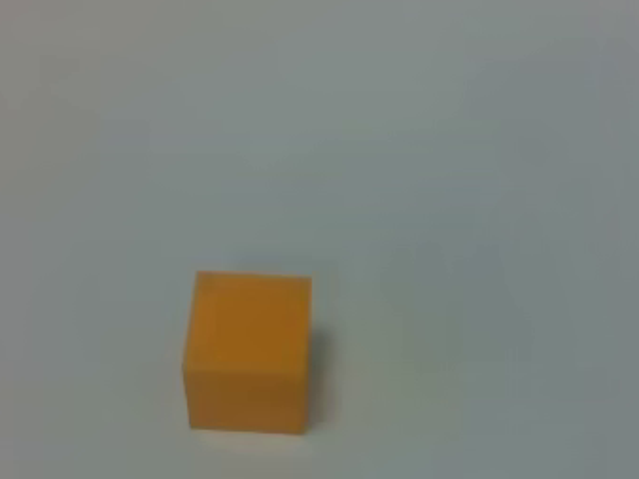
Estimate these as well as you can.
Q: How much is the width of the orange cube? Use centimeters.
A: 4.1 centimeters
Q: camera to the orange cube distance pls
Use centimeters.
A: 37.8 centimeters
